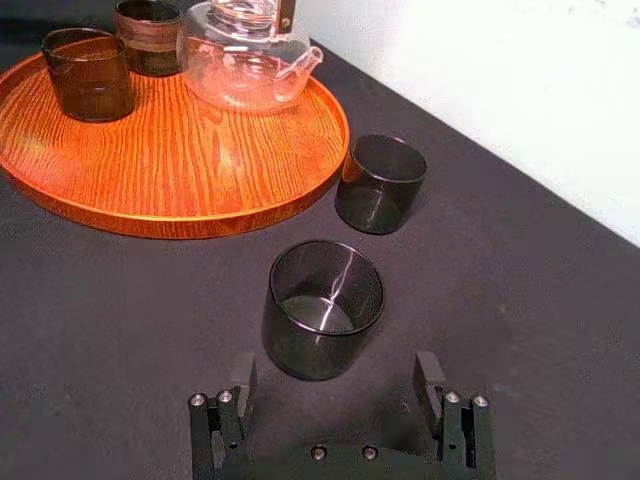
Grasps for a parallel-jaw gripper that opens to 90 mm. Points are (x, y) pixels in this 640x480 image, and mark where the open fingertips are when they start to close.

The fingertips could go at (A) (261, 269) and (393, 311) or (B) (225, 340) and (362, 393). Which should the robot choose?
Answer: A

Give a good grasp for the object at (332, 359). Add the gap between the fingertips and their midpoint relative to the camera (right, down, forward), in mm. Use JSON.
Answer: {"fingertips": [[251, 288], [389, 335]], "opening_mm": 88, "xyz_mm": [-2, 40, 238]}

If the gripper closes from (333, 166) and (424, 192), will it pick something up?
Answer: Yes

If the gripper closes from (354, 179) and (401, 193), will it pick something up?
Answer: No

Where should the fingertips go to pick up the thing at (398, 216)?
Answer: [[330, 168], [426, 202]]

